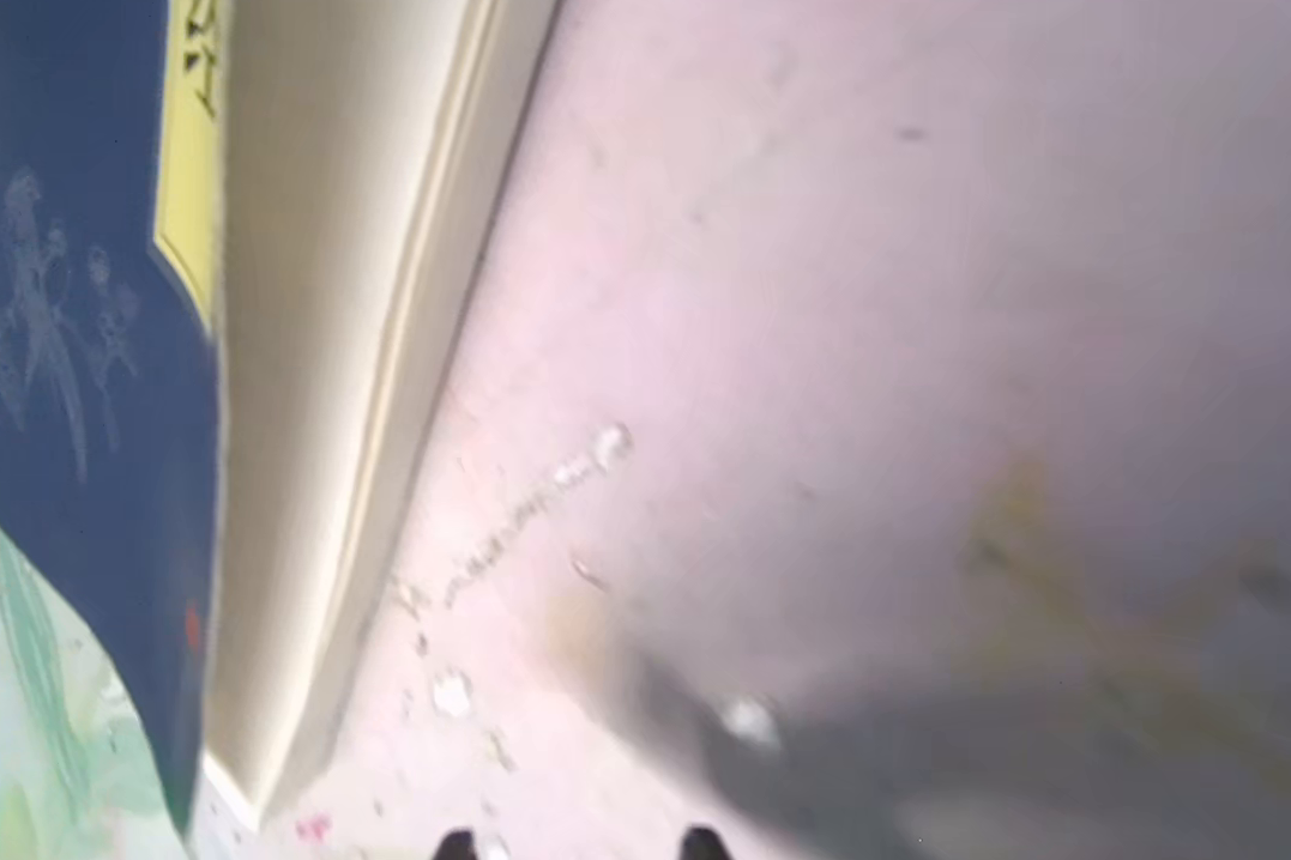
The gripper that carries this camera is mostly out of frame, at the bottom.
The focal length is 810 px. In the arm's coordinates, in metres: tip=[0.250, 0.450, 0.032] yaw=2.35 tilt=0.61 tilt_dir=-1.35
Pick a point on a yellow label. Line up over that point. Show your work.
Yellow label: at (184, 149)
Spot straight below the gripper: (646, 777)
Gap right in the image ≈ -0.063 m
Gap up in the image ≈ 0.078 m
Image right, in the arm's axes = (cos(yaw), sin(yaw)) = (cos(2.35), sin(2.35)) = (-0.703, 0.711)
Image up, in the arm's axes = (-sin(yaw), cos(yaw)) = (-0.711, -0.703)
Move = gap right · image right + gap up · image up = -0.063 · (-0.703, 0.711) + 0.078 · (-0.711, -0.703) = (-0.011, -0.100) m
Goal = tip + move = (0.250, 0.450) + (-0.011, -0.100) = (0.239, 0.350) m
Length of the move = √((-0.011)² + (-0.100)²) = 0.101 m
Already lined up (within 0.02 m)? 0.101 ≥ 0.02, so no
